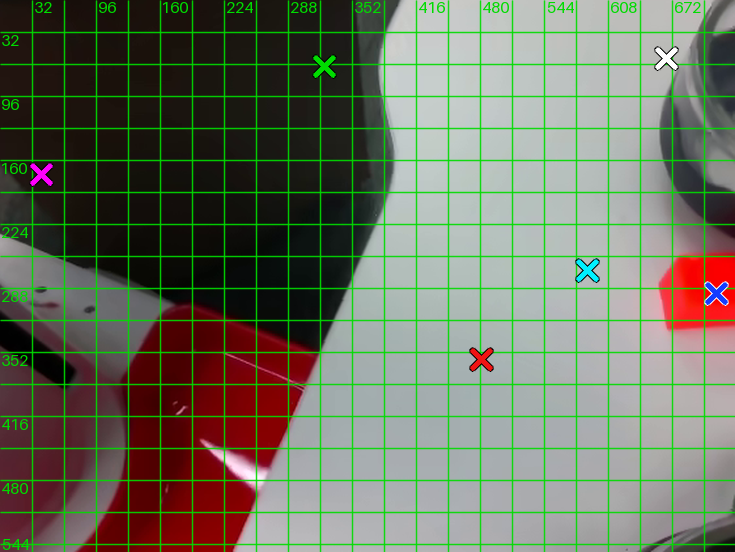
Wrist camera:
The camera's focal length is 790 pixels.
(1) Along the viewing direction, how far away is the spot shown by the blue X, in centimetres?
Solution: Roughly 21.9 centimeters
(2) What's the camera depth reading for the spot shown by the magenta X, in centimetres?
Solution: Roughly 75.3 centimeters
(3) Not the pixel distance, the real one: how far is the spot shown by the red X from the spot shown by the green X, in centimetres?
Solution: Roughly 64.1 centimeters
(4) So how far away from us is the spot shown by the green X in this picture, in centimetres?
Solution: Roughly 82.2 centimeters
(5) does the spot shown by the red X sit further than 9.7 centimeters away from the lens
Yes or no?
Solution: Yes
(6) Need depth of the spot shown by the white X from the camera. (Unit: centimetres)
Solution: Roughly 26.8 centimeters
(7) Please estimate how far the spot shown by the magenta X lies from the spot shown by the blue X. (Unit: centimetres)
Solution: Roughly 67.5 centimeters
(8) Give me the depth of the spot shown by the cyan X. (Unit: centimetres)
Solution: Roughly 24.1 centimeters
